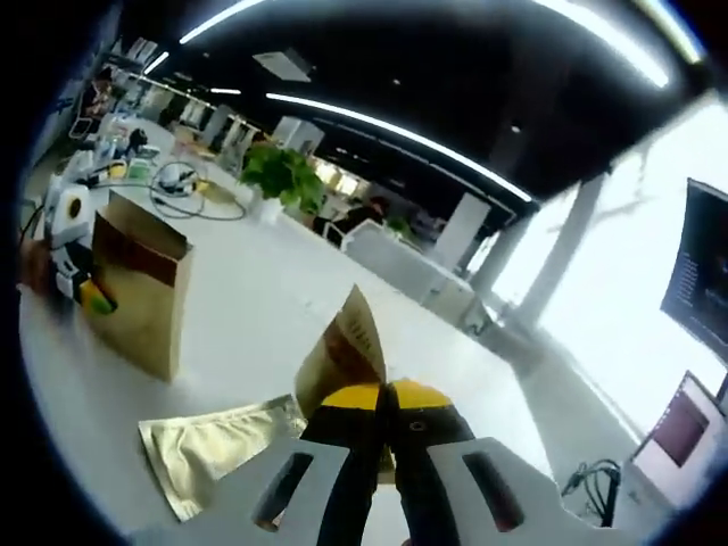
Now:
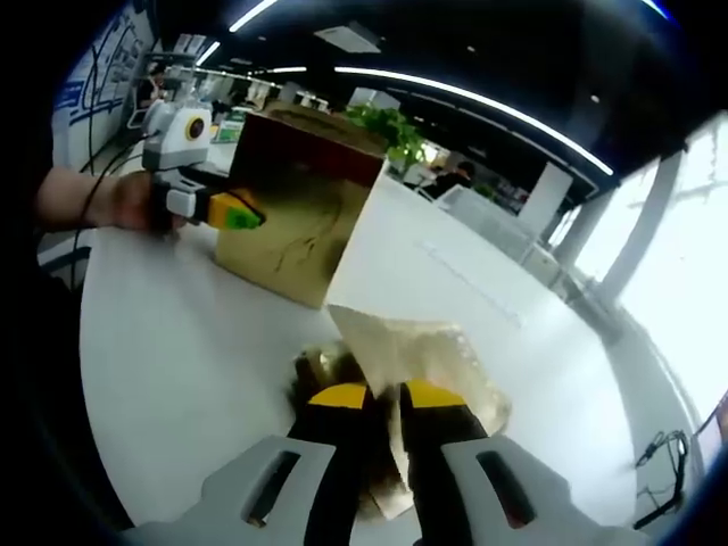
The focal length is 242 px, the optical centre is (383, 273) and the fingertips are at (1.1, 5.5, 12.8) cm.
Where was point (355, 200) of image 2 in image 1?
[167, 298]
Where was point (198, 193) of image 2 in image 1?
[74, 279]
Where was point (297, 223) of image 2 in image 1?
[136, 312]
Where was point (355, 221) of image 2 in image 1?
[170, 314]
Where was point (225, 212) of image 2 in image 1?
[90, 299]
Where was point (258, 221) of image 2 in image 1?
[111, 308]
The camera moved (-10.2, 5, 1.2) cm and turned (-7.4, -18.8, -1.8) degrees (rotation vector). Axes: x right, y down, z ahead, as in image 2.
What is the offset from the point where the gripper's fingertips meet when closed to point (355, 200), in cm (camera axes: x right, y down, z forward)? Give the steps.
Match in image 1: (167, 298)
Lens distortion: too large to triangulate
Estimated depth ≈ 17.6 cm
Right of the camera ≈ -2.1 cm
Down from the camera ≈ -5.5 cm
From the fingertips = (right, down, depth) − fingertips = (-2.1, -5.5, 17.6) − (1.1, 5.5, 12.8) = (-3.2, -11.0, 4.8) cm
Would closing now pinch that exact spot? no
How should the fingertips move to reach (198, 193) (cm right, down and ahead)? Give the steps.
Match in image 1: (74, 279)
Lens distortion: too large to triangulate
Estimated depth ≈ 15.4 cm
Right of the camera ≈ -15.9 cm
Down from the camera ≈ -6.8 cm
From the fingertips = (right, down, depth) − fingertips = (-15.9, -6.8, 15.4) − (1.1, 5.5, 12.8) = (-17.0, -12.3, 2.6) cm
Would closing now pinch that exact spot? no
